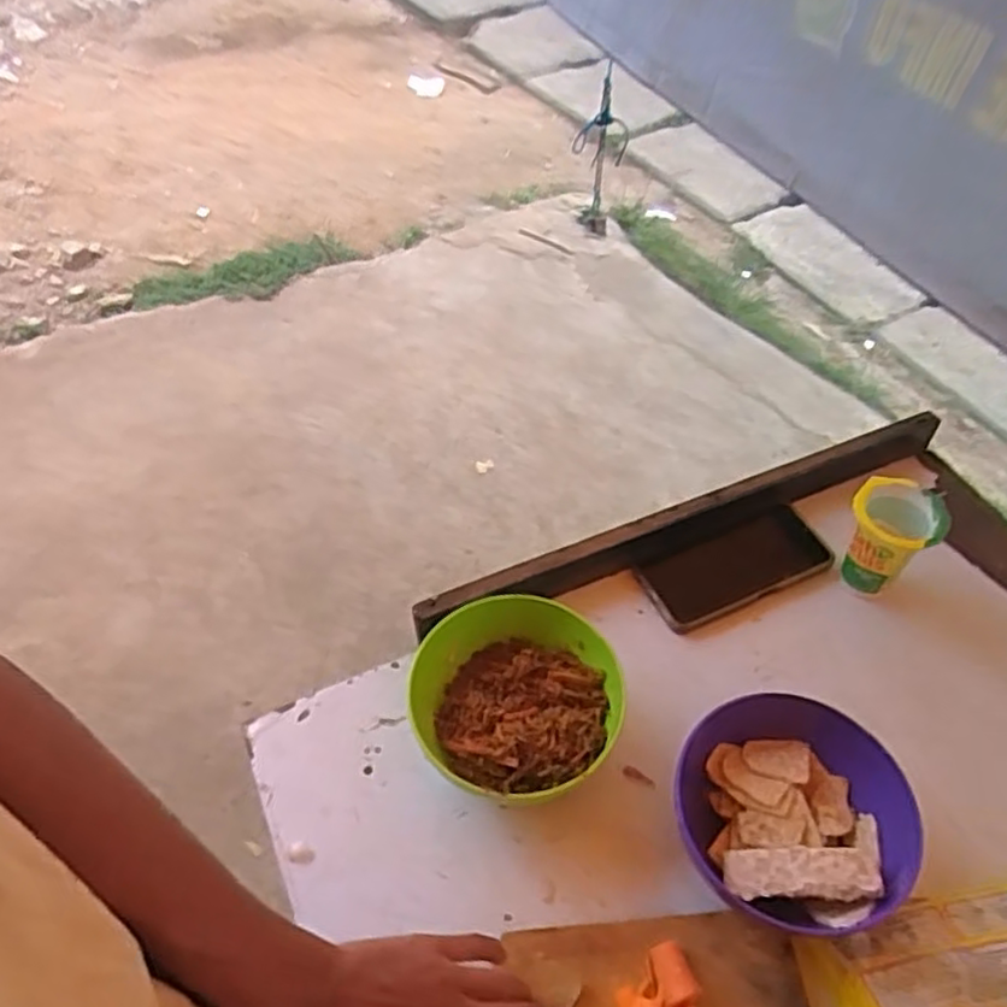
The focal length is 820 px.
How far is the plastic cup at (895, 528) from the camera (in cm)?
68.4
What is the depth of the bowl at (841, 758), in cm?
55.4
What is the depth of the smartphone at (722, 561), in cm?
72.7
